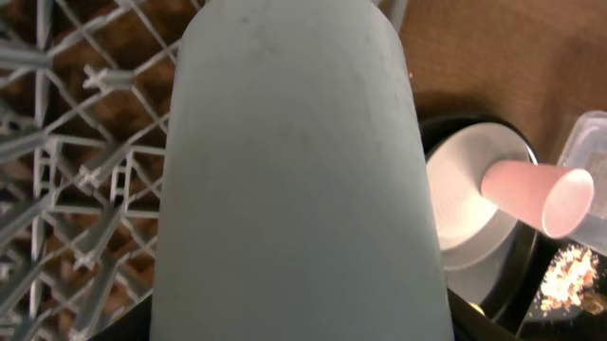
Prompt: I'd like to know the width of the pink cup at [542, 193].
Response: 6.8 cm.

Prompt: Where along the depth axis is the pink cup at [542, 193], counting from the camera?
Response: 31.3 cm.

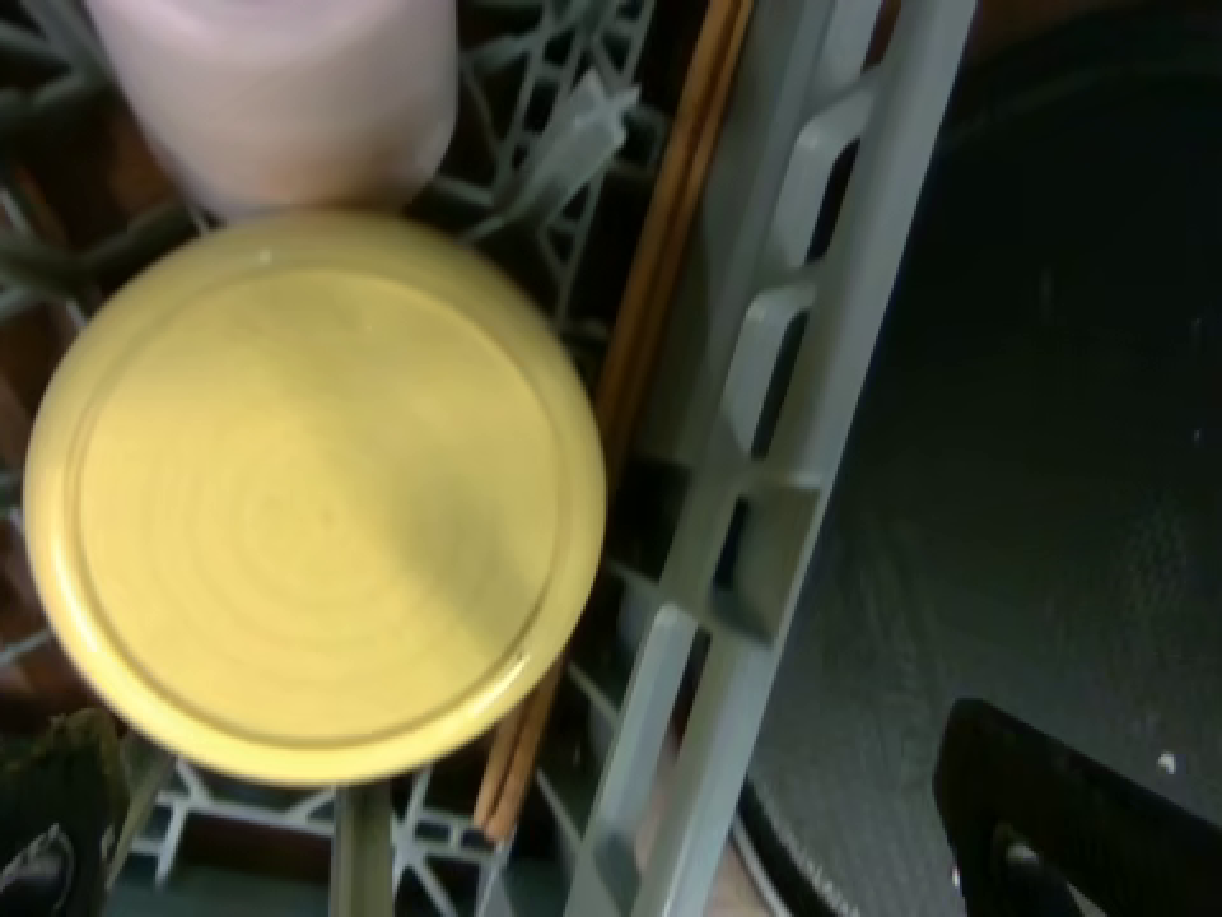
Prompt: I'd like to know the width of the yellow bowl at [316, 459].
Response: 9.5 cm.

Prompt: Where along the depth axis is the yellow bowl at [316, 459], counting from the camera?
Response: 13.6 cm.

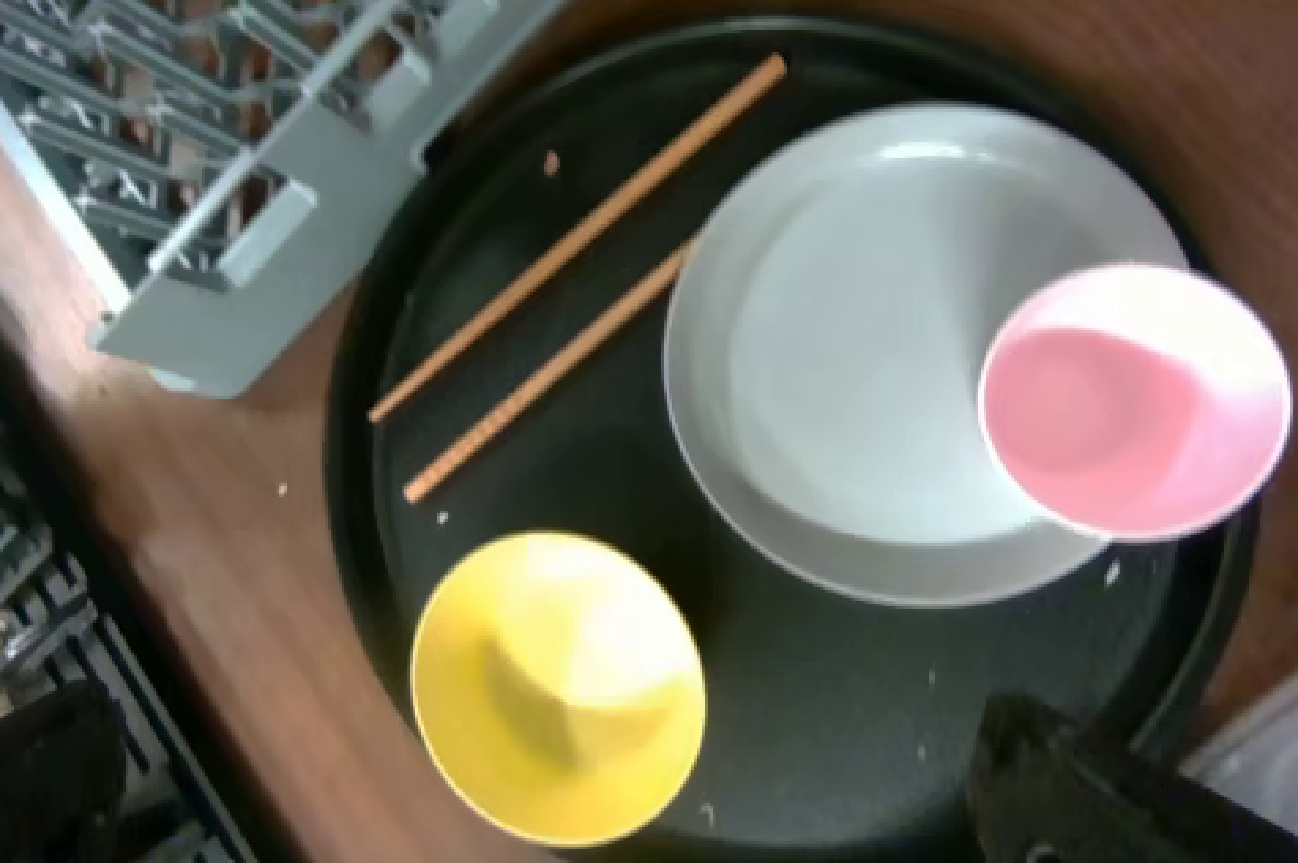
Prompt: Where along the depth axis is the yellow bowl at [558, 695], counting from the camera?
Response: 38.9 cm.

